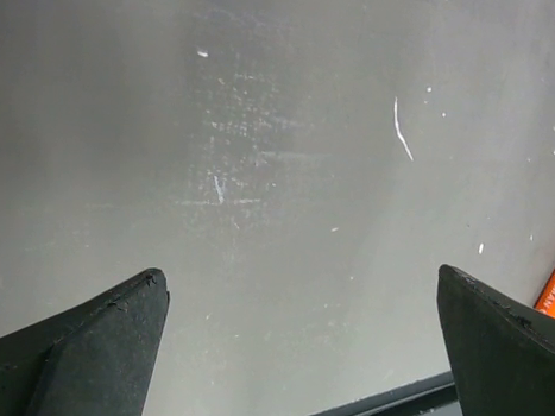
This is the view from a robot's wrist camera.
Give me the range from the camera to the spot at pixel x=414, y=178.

Its depth is about 27.4cm.

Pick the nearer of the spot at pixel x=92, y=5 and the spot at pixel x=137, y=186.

I'd say the spot at pixel x=92, y=5.

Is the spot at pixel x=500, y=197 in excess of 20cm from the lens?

yes

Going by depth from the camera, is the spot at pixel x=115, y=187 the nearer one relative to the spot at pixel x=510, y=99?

yes

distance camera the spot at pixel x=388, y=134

25.2cm, roughly.

